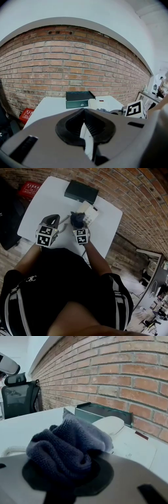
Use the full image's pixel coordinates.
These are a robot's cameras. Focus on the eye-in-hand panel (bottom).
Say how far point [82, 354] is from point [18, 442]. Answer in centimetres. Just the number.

61.1

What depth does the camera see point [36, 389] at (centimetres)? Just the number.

104.3

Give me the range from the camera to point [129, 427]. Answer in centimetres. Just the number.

20.4

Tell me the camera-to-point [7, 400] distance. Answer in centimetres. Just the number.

51.3

